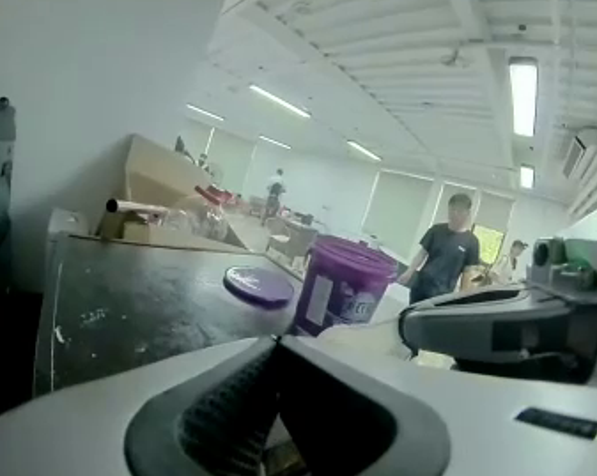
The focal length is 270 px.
**Question:** How far back is point (271, 68) relative to point (479, 98), as seen by the camera? Use a full sentence.
**Answer:** Behind point (479, 98), at a greater camera distance, sits point (271, 68), by 0.7 m.

**Question:** Find the distance between the tub seen at (342, 280) and the camera. Use a full sentence.
**Answer:** From where the picture was taken, the tub seen at (342, 280) is about 0.4 m away.

**Question:** From the camera's point of view, which is nearer: point (215, 230) or point (381, 149)? Use a full sentence.
**Answer:** Comparing point (215, 230) and point (381, 149), the smaller distance from the camera belongs to point (215, 230).

